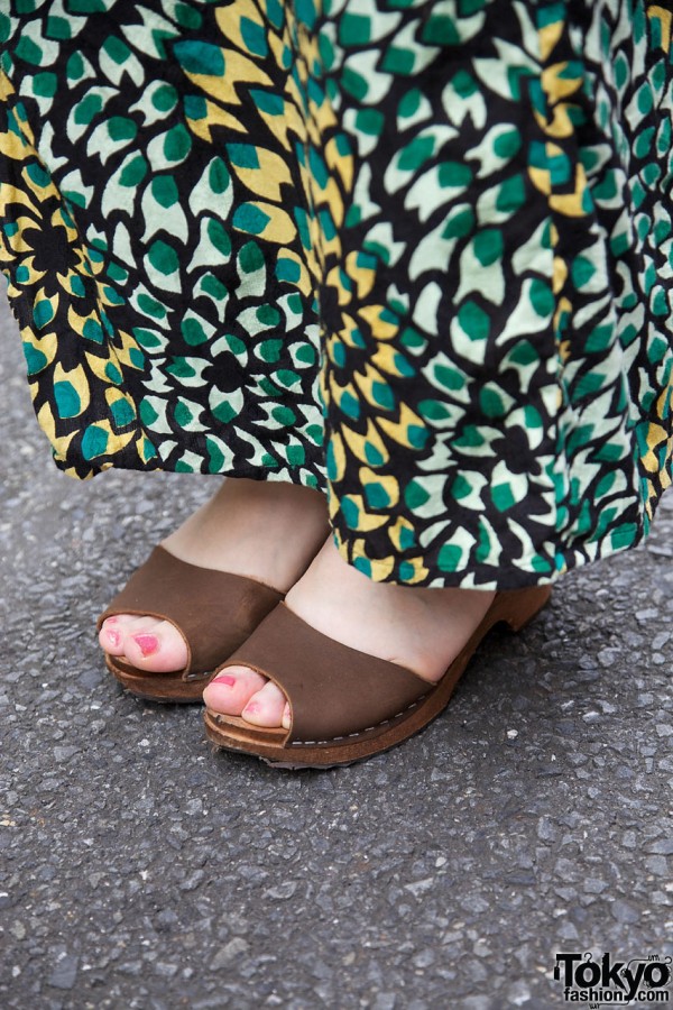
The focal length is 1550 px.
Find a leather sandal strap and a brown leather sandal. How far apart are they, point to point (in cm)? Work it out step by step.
Leather sandal strap: at (325, 678), depth ≈ 87.4 cm
Brown leather sandal: at (346, 690), depth ≈ 87.3 cm
Gap across the image ≈ 1.3 cm
Depth gap = 87.4 − 87.3 = 0.1 cm
Total distance = √(gap across the image² + depth gap²) = √(1.3² + 0.1²) = 1.3 cm
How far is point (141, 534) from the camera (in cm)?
113.7
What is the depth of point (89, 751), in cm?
91.5
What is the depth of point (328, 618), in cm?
89.3
